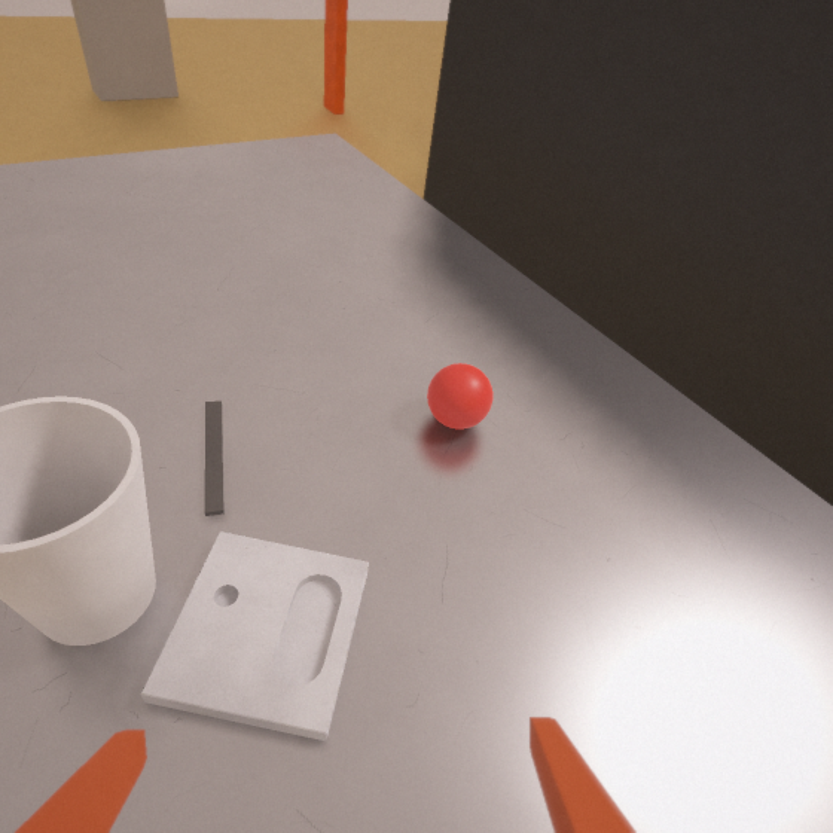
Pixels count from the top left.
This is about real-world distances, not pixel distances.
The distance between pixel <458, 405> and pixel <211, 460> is 0.15 meters.
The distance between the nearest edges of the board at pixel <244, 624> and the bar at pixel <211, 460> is 0.02 meters.
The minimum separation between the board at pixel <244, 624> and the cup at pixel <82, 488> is 0.02 meters.
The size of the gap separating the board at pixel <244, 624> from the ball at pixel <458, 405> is 0.11 meters.
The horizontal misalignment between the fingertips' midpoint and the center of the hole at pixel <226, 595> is 0.12 meters.
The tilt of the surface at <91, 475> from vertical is 7 degrees.
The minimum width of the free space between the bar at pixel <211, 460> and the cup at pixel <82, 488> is 0.03 meters.
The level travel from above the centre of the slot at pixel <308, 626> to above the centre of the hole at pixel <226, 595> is 0.04 meters.
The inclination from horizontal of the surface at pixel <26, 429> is 83 degrees.
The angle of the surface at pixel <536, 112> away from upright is 0 degrees.
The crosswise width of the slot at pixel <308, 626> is 0.02 meters.
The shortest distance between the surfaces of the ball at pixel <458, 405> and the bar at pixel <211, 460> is 0.13 meters.
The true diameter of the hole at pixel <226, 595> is 0.01 meters.
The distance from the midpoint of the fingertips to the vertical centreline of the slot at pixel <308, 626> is 0.09 meters.
